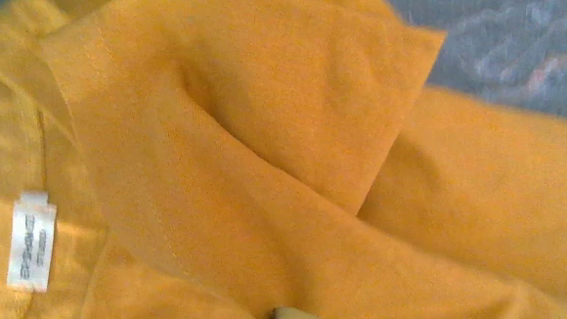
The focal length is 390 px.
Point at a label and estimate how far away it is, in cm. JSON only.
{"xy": [31, 240], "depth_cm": 16.8}
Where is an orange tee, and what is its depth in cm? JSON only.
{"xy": [248, 147], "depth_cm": 16.1}
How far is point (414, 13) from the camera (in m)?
0.172
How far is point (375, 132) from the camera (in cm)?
16.6
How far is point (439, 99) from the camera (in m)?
0.177
